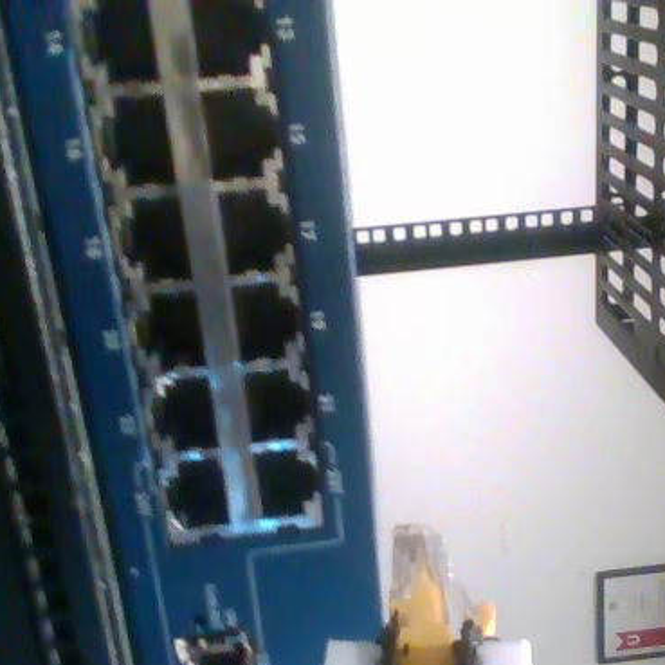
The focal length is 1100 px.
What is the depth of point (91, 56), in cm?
14.7
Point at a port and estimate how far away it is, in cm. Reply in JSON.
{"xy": [267, 316], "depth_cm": 16.6}
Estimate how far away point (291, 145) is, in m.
0.156
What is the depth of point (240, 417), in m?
0.171
